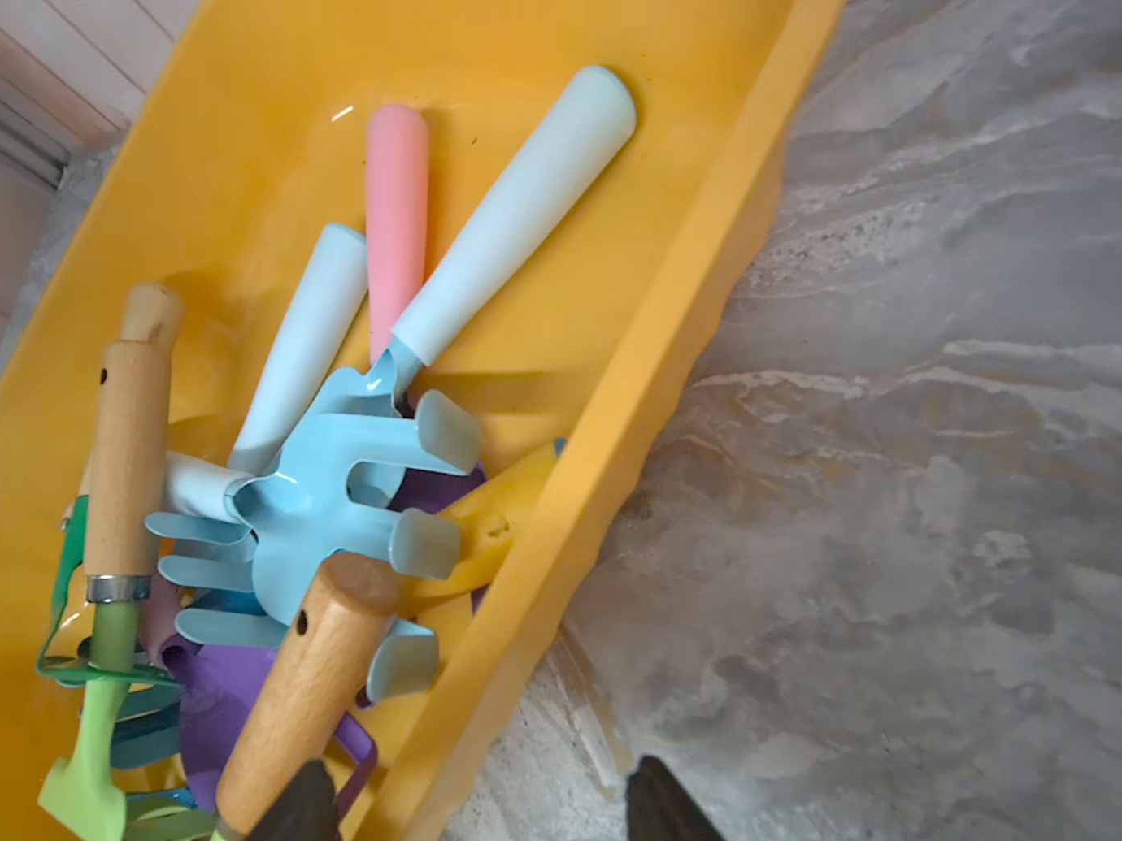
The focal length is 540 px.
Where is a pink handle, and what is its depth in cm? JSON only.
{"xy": [400, 133], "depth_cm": 19.6}
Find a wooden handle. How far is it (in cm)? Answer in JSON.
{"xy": [346, 614], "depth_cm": 12.4}
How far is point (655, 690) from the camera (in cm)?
14.8
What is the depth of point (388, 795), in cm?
10.0
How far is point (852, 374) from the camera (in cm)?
14.3
